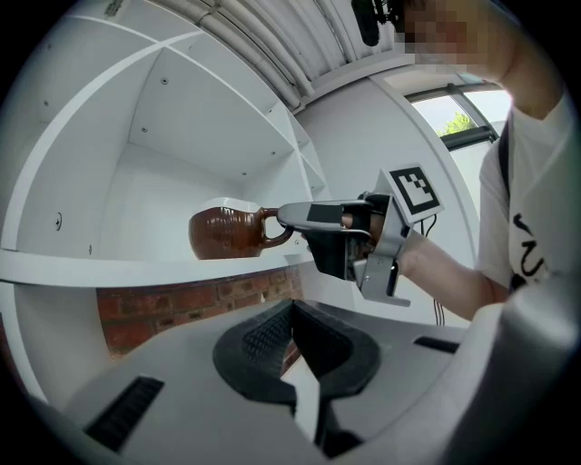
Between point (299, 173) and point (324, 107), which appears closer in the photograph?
point (299, 173)

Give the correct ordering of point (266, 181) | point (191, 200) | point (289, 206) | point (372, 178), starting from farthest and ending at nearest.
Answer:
point (372, 178)
point (266, 181)
point (191, 200)
point (289, 206)

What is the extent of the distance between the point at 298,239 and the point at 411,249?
251 mm

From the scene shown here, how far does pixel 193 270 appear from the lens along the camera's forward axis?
8.7 cm

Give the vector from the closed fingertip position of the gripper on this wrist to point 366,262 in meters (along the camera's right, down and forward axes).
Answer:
(0.071, -0.020, 0.021)

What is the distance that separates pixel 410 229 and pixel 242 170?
46.3cm

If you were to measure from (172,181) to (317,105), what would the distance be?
1.566m

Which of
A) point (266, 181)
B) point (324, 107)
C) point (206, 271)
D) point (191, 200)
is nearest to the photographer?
point (206, 271)

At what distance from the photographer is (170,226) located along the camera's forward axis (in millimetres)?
261

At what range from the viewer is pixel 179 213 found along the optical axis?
0.286 metres

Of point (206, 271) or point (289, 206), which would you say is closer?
point (206, 271)

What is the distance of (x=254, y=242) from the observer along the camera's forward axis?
6.20 inches

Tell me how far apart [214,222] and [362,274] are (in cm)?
16.7

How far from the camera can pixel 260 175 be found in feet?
1.453

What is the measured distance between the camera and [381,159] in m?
0.797

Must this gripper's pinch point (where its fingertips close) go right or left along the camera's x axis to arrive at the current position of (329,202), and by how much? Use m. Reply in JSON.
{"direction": "right", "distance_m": 0.033}

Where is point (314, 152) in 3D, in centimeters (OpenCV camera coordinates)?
(13.4, -44.2, 69.4)

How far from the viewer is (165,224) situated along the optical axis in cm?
25.2

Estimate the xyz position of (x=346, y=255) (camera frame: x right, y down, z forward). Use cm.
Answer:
(7.5, 3.3, 17.4)

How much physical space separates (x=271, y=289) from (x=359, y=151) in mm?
1097

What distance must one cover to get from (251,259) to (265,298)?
465 millimetres

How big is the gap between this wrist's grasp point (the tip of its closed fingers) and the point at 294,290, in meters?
0.660

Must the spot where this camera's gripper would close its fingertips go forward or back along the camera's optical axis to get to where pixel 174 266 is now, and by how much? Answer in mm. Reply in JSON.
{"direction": "back", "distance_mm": 34}

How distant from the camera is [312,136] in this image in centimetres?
111.4

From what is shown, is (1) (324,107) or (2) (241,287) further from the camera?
(1) (324,107)

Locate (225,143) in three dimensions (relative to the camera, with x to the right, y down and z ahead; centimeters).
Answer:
(-17.0, -23.0, 30.4)

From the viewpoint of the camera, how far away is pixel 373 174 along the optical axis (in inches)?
32.54
